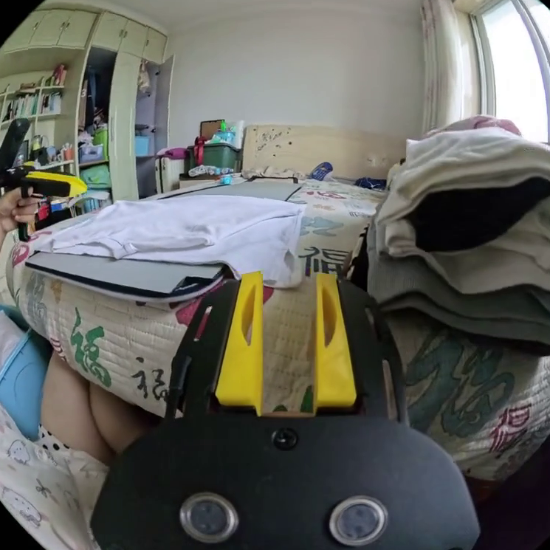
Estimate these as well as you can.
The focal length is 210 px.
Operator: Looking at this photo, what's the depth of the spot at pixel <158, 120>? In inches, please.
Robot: 97
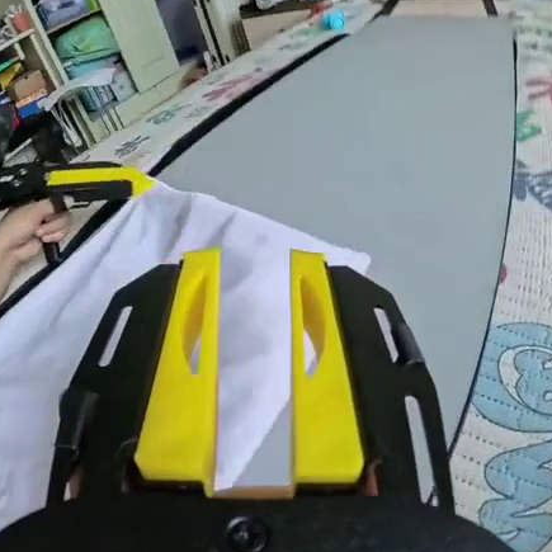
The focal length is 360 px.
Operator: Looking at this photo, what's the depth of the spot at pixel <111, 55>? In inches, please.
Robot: 87
